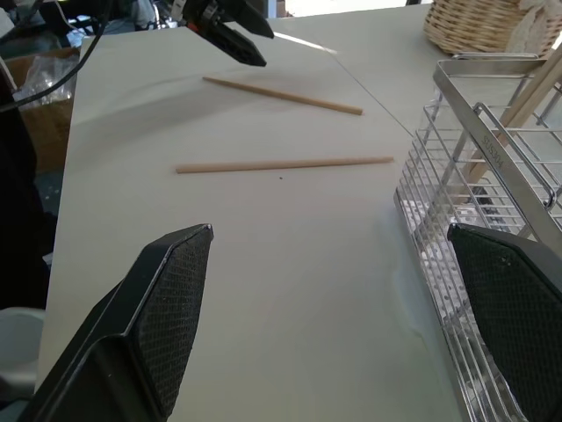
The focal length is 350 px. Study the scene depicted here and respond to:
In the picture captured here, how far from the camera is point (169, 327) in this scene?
0.232ft

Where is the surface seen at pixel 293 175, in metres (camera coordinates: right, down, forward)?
(0.016, -0.034, 0.345)

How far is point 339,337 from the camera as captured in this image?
0.235 meters

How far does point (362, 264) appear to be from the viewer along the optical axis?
0.276 meters

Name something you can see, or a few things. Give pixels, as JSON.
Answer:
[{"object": "basket", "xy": [479, 202]}]

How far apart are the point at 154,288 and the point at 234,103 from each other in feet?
1.314

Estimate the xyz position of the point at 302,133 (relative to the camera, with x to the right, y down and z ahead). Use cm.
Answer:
(2.8, -8.6, 39.6)

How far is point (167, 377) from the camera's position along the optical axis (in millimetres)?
69

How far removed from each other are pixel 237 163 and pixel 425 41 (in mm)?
455

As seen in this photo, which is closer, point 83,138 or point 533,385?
point 533,385

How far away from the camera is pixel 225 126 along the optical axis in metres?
0.402

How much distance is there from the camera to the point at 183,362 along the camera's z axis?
0.076 metres

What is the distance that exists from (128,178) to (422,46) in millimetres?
522

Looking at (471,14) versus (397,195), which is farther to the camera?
(471,14)

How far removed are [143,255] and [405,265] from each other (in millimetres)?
241

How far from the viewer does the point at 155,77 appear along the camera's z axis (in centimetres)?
48.1

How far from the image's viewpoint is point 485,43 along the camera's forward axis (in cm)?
51.2

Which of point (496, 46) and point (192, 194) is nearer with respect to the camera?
point (192, 194)
